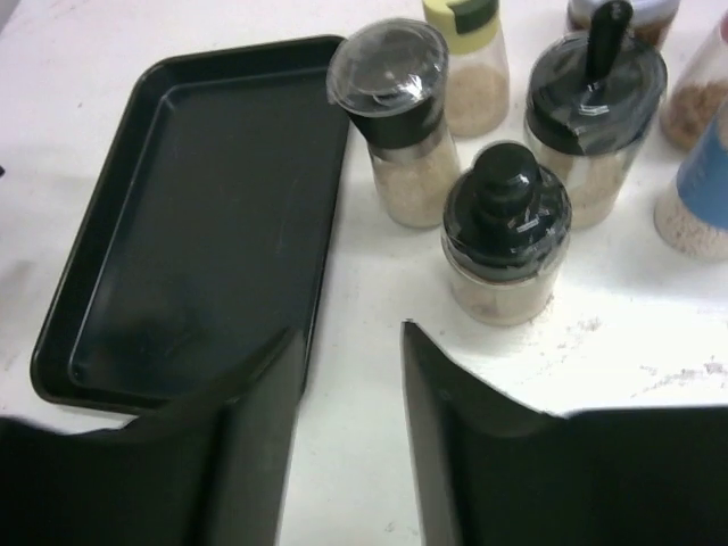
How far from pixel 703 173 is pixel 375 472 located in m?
0.249

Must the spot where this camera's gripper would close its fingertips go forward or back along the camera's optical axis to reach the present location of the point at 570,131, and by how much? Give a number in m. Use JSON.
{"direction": "forward", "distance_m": 0.065}

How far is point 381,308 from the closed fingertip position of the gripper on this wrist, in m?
0.172

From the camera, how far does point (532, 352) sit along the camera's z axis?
0.929 feet

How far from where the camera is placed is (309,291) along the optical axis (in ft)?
1.109

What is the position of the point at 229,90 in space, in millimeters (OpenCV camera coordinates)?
(-137, -186, 444)

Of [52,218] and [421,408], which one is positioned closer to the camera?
[421,408]

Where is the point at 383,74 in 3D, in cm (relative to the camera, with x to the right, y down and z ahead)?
(0.9, -10.1, 22.1)

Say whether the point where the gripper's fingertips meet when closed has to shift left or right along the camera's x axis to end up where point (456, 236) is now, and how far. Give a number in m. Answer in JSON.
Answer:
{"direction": "right", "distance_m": 0.047}

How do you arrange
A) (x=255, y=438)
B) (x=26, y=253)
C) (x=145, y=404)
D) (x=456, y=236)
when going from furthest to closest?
1. (x=26, y=253)
2. (x=145, y=404)
3. (x=456, y=236)
4. (x=255, y=438)

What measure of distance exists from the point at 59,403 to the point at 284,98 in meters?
0.319

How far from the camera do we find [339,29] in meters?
0.435

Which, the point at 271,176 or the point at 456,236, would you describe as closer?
the point at 456,236

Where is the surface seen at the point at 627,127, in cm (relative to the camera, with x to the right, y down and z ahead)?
(12.5, -7.1, 21.1)

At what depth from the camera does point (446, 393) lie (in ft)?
0.284

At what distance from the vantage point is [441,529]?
0.077 meters

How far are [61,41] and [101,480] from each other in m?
0.706

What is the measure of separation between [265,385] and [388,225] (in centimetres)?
25.6

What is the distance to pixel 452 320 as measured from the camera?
0.997 ft

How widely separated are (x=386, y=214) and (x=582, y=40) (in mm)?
170

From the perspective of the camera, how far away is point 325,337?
1.060ft

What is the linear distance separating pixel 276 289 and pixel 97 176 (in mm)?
254

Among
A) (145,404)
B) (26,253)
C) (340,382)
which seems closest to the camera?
(340,382)

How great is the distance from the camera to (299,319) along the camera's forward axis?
13.10 inches

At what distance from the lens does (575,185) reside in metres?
0.254

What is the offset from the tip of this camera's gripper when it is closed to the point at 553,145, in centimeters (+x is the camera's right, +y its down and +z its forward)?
(10.2, -8.8, 8.2)

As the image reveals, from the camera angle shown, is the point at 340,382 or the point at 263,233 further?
the point at 263,233
